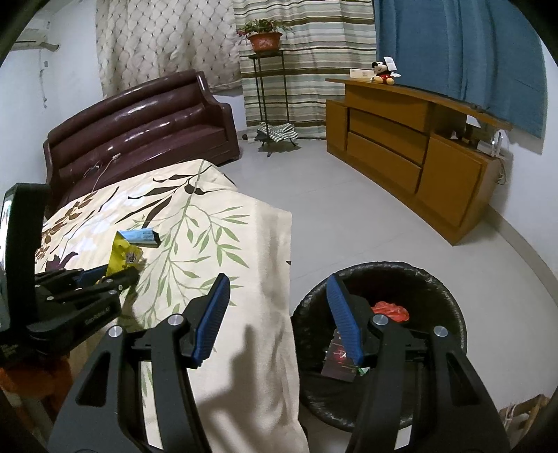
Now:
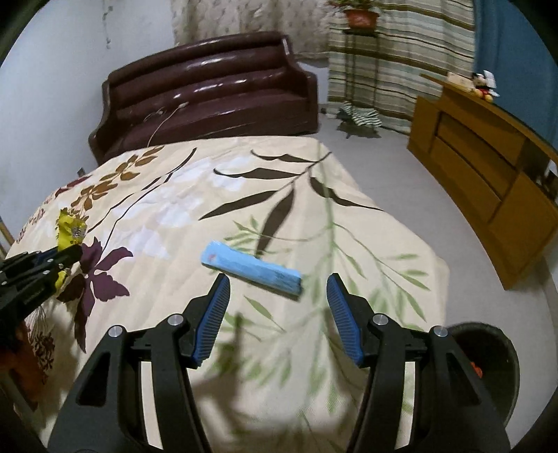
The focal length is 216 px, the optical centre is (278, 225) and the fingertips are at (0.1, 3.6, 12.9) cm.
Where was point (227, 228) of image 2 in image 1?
[128, 223]
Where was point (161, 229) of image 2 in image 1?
[93, 235]
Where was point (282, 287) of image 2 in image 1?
[147, 241]
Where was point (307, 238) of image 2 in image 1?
[170, 216]
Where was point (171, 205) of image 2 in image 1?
[100, 222]
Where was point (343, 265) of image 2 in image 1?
[186, 224]
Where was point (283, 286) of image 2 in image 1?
[146, 238]
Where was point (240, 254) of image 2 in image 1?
[131, 231]
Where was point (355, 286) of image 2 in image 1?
[191, 232]
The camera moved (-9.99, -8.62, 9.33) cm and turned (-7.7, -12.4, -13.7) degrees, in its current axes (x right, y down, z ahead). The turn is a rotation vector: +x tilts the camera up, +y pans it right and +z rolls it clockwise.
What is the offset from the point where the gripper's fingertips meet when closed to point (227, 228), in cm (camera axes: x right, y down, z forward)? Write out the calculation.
Match in image 1: (128, 223)
Lens distortion: too large to triangulate
Depth by eye ≈ 19.9 cm
Right of the camera = (x − centre x) × depth / focal length = (227 − 278) × 19.9 / 216 = -4.7 cm
Down from the camera = (y − centre y) × depth / focal length = (228 − 225) × 19.9 / 216 = 0.3 cm
Offset = (right, down, depth) − fingertips = (-4.7, 0.3, 19.9) − (0.1, 3.6, 12.9) = (-4.8, -3.3, 7.0) cm
Between the fingers? no
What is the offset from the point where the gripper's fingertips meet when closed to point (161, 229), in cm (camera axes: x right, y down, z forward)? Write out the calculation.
Match in image 1: (93, 235)
Lens distortion: too large to triangulate
Depth by eye ≈ 20.2 cm
Right of the camera ≈ -12.3 cm
Down from the camera ≈ 0.5 cm
Offset = (right, down, depth) − fingertips = (-12.3, 0.5, 20.2) − (0.1, 3.6, 12.9) = (-12.4, -3.1, 7.3) cm
Between the fingers? no
